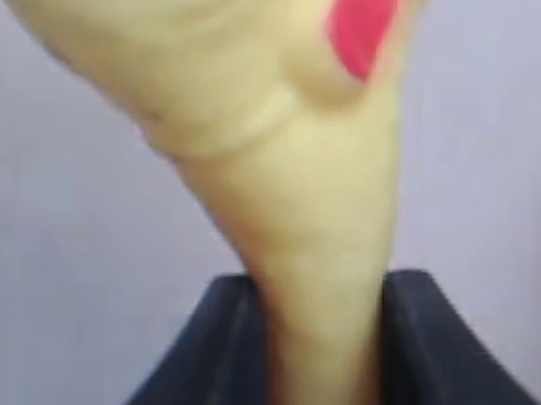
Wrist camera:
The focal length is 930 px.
I need to know which is nearer the camera, point <203, 392> or point <507, 316>.
Point <203, 392>.
How far back from the lens is point <386, 385>? No need to be exact.
91 mm.
What distance separates point <405, 182> from point <507, 316>? No need to be exact.
50 mm.
Which one is closer to the lens, point <34, 129> or point <286, 214>, in this image?
Point <286, 214>.
